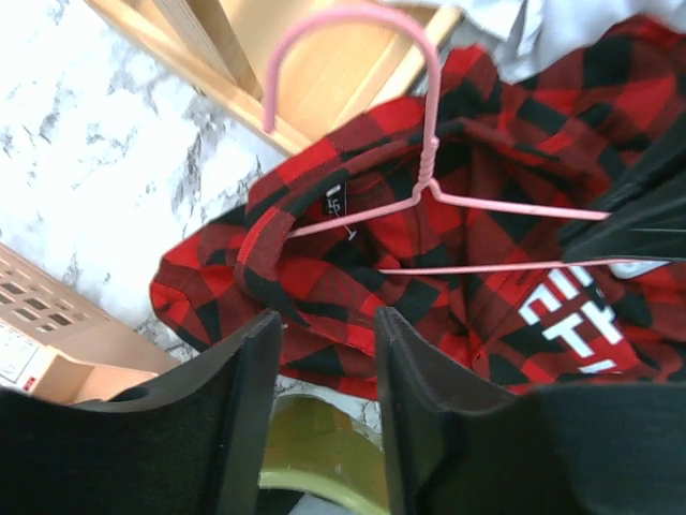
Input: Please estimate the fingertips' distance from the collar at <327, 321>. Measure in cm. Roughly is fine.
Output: 13 cm
